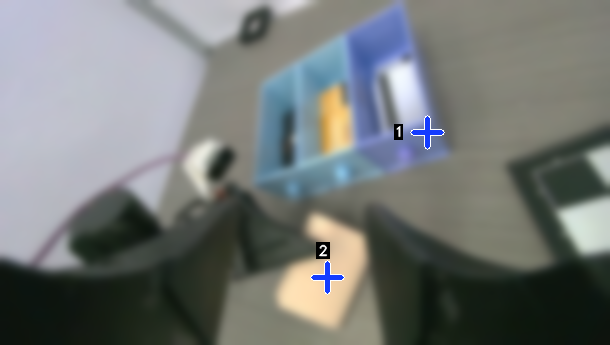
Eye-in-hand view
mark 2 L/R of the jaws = right
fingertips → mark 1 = 190 millimetres
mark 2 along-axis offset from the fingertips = 41 millimetres
